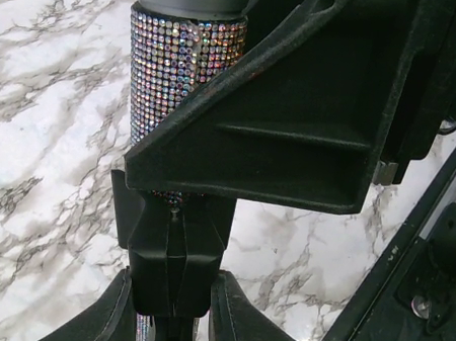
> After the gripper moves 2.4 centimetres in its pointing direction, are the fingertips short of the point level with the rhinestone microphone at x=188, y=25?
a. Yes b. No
a. Yes
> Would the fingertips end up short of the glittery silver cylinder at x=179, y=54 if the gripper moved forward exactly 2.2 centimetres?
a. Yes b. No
a. Yes
